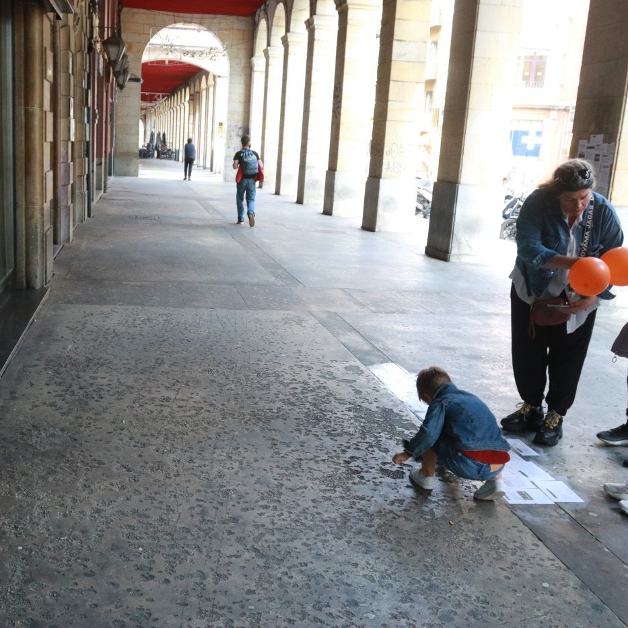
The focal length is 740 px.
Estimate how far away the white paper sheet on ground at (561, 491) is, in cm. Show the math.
Opposite edges: (533, 481), (583, 501)
True size ≈ 25.9 cm
Size in pixels = √((583 - 533)² + (501 - 481)²) = 54 px
Depth = focal length · true size / size in pixels = 740 · 25.9 / 54 = 354.9 cm
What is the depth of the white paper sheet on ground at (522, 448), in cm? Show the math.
Opposite edges: (508, 437), (533, 456)
True size ≈ 17.4 cm
Size in pixels = √((533 - 508)² + (456 - 437)²) = 31 px
Depth = focal length · true size / size in pixels = 740 · 17.4 / 31 = 415.4 cm
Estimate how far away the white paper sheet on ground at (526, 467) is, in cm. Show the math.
Opposite edges: (510, 455), (555, 479)
True size ≈ 26.1 cm
Size in pixels = √((555 - 510)² + (479 - 455)²) = 51 px
Depth = focal length · true size / size in pixels = 740 · 26.1 / 51 = 378.7 cm
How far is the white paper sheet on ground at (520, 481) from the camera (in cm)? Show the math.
Opposite edges: (504, 481), (536, 486)
True size ≈ 15.8 cm
Size in pixels = √((536 - 504)² + (486 - 481)²) = 32 px
Depth = focal length · true size / size in pixels = 740 · 15.8 / 32 = 365.4 cm
